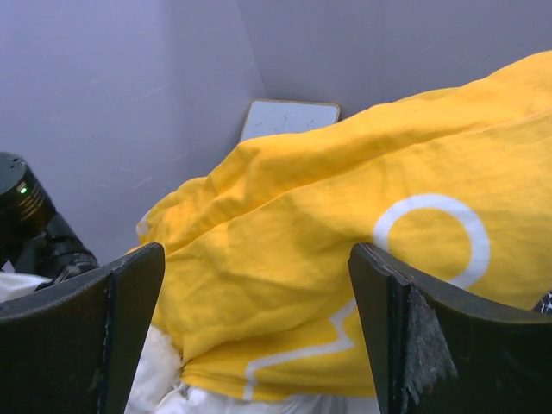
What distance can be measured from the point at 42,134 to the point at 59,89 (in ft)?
0.326

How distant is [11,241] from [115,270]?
22.9 cm

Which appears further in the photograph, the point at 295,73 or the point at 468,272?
the point at 295,73

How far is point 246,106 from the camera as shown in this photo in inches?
40.73

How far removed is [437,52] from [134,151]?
71.4 centimetres

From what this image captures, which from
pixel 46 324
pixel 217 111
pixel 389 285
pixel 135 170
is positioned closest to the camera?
pixel 46 324

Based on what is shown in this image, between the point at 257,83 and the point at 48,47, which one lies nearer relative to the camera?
the point at 48,47

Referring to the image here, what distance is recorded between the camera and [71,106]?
0.718 m

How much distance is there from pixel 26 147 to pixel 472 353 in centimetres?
85.2

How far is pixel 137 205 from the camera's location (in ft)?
2.987

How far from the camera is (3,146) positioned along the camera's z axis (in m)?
0.664

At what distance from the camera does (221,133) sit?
1007 mm

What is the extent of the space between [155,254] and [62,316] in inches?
2.40

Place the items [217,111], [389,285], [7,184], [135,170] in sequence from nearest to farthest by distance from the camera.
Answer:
[389,285] < [7,184] < [135,170] < [217,111]

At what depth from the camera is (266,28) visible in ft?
2.908

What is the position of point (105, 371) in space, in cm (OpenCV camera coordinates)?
(-5.2, 4.9, 10.2)

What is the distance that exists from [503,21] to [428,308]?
657mm

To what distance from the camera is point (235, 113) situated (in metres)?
1.015

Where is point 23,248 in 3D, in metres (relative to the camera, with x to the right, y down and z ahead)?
(-0.211, 0.032, 0.280)

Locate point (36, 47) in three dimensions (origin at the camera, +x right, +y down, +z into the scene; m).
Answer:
(-0.460, -0.313, 0.643)

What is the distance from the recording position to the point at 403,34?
2.174 feet

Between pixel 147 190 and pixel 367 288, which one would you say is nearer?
pixel 367 288

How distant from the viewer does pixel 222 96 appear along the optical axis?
0.966 meters
